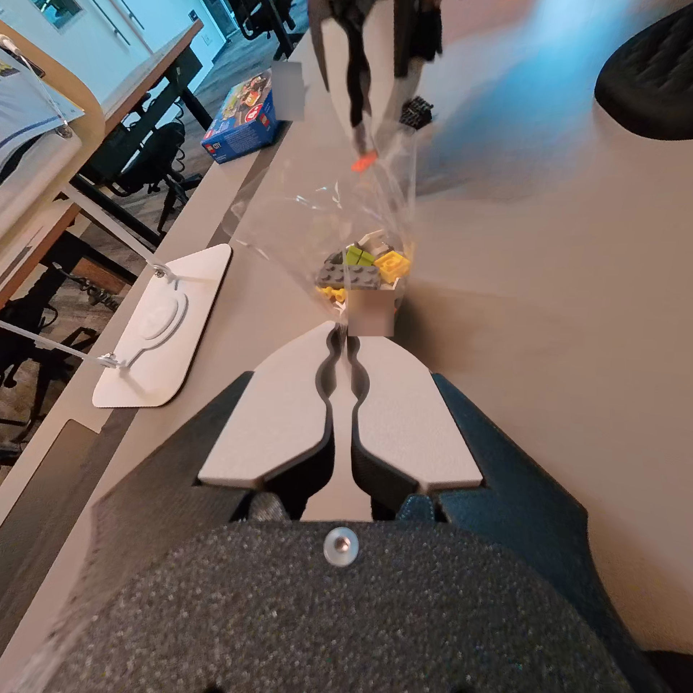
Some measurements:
The blue lego box located at (240,127) appears at a camera distance of 0.474 m.
The grey table located at (525,337) appears at a camera distance of 0.181 m.
The black lego assembly located at (415,112) appears at a camera distance of 0.331 m.
The white stand plate located at (161,330) appears at a camera distance of 0.350 m.
Point (135,48) appears at a camera distance of 3.807 m.
